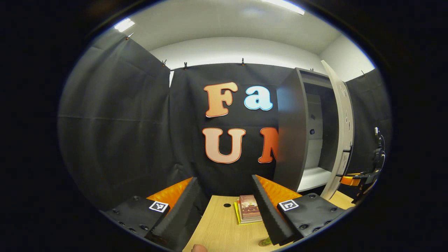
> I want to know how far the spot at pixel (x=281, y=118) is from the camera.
About 61.9 cm.
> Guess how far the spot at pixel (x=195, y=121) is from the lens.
About 90.1 cm.
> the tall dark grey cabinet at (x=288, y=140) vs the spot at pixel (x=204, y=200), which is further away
The spot at pixel (x=204, y=200).
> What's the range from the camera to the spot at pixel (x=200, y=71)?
About 89.3 cm.
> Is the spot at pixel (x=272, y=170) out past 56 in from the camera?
No.
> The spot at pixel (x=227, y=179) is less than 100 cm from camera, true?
Yes.
